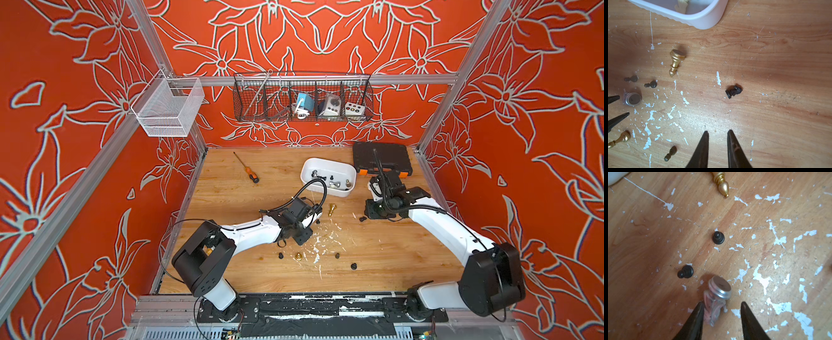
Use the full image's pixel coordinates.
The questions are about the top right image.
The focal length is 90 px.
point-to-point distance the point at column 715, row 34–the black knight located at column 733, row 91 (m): 0.115
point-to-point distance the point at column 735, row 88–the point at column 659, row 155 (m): 0.252
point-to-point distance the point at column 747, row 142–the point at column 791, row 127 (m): 0.085
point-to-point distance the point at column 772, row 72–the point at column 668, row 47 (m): 0.229
